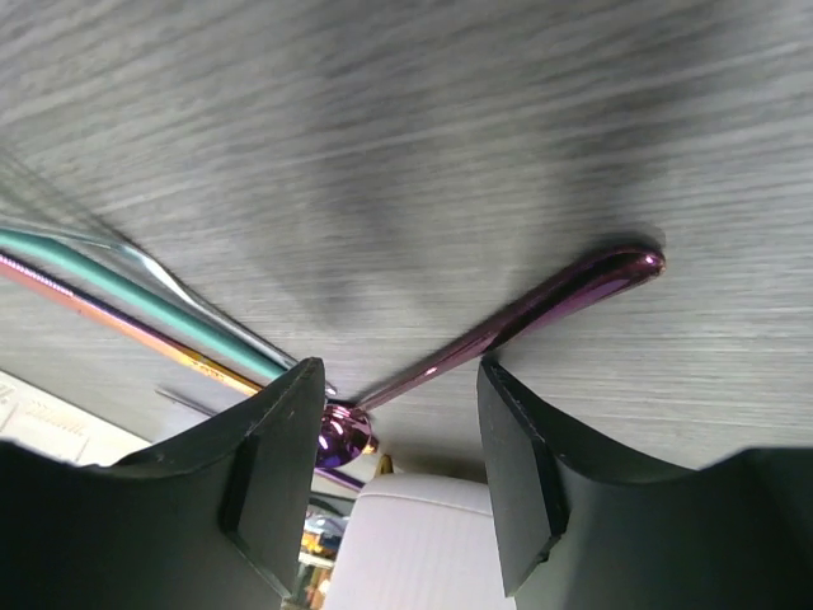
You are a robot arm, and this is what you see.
how far left-right is the purple spoon relative to the hand
[mm] Answer in a sentence. It's 41 mm to the right.
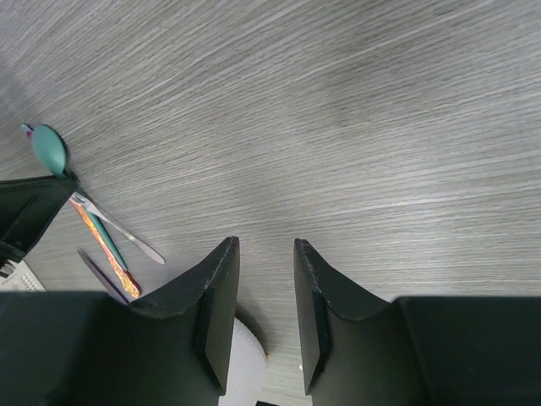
how far left-right is the teal spoon at pixel (47, 145) relative to the hand
[mm] Answer in a sentence. It's 206 mm to the left.
